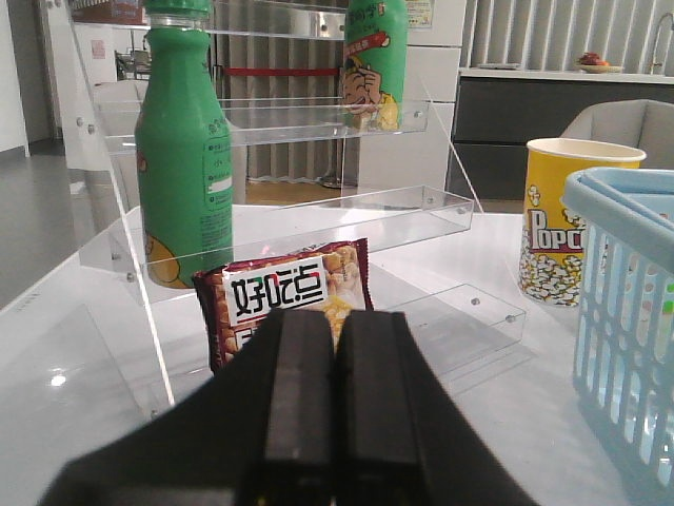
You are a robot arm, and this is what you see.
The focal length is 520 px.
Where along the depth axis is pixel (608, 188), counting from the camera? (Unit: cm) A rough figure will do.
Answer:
35
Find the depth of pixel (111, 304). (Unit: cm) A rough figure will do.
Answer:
58
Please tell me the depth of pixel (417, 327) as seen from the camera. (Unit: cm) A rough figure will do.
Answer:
55
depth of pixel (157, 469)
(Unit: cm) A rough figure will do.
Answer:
6
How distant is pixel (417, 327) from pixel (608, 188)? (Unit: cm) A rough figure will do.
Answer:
26
